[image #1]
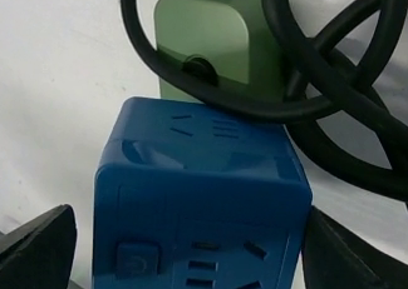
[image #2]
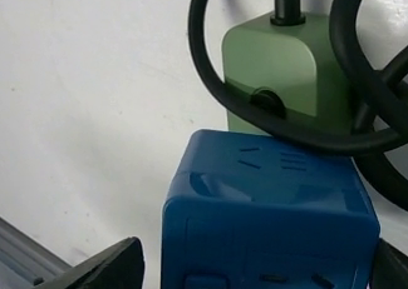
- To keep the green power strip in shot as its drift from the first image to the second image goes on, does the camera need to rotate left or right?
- Right
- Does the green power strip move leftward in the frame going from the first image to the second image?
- No
